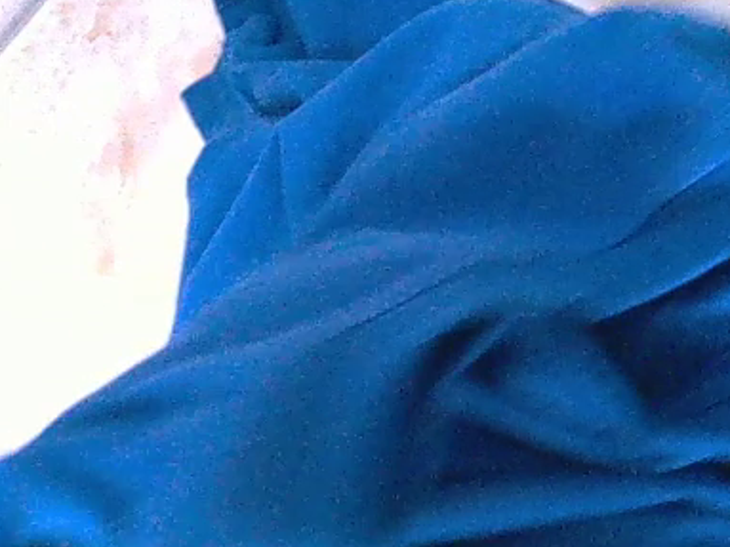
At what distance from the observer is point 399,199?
172mm

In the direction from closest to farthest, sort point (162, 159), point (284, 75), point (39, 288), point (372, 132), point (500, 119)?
point (500, 119), point (372, 132), point (284, 75), point (162, 159), point (39, 288)

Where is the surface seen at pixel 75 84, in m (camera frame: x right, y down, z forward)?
(-0.183, -0.119, 0.500)

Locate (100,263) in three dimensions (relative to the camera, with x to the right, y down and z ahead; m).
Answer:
(-0.154, -0.005, 0.449)

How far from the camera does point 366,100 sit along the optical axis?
0.23 meters

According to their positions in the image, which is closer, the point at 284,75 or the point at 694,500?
the point at 694,500

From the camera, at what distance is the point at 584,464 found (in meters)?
0.14

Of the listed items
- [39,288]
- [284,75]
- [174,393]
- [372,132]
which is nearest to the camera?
[174,393]

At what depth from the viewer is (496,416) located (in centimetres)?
13.5

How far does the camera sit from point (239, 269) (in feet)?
0.86

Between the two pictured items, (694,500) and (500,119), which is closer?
(694,500)

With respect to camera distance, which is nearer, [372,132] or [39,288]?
[372,132]

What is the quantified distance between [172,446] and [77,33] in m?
0.46

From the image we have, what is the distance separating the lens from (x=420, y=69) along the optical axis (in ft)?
0.73

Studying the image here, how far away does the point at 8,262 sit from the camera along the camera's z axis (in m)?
0.55

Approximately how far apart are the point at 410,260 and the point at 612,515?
0.202 ft

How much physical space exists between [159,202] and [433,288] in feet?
0.99

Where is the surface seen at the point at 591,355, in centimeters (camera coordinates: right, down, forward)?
(4.3, 1.5, 13.8)

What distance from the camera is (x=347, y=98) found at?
0.24m

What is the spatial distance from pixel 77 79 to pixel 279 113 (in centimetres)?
26.4

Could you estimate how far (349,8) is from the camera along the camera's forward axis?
298 millimetres

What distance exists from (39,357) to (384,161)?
393 millimetres

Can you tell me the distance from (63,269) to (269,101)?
0.830 ft
